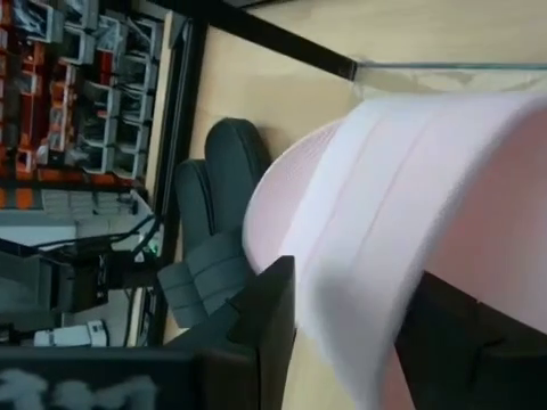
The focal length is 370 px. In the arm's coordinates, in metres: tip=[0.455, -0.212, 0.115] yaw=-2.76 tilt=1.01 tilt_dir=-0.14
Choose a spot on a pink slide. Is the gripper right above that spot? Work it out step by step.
Pink slide: pixel (543, 237)
Where the gripper would land: (337, 269)
Gap right in the image ≈ 0.027 m
Gap up in the image ≈ 0.009 m
Image right, in the arm's axes = (cos(yaw), sin(yaw)) = (cos(-2.76), sin(-2.76)) = (-0.928, -0.372)
Image up, in the arm's axes = (-sin(yaw), cos(yaw)) = (0.372, -0.928)
Move = gap right × image right + gap up × image up = 0.027 × (-0.928, -0.372) + 0.009 × (0.372, -0.928) = (-0.022, -0.018) m
Target = tip + move = (0.455, -0.212) + (-0.022, -0.018) = (0.433, -0.230) m
Length of the move = √((-0.022)² + (-0.018)²) = 0.028 m
Lined up (within 0.02 m)? 0.028 ≥ 0.02, so no
